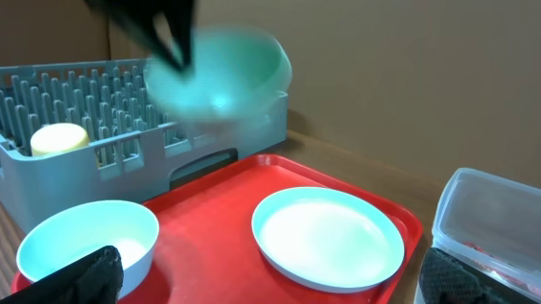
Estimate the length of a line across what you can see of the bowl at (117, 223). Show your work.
True span ≈ 12.0 cm
Edges: (29, 232), (152, 255)
Apparent span = √((152 − 29)² + (255 − 232)²) = 125 px
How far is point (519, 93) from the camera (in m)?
0.47
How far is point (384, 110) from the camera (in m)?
0.60
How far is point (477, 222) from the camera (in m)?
0.39
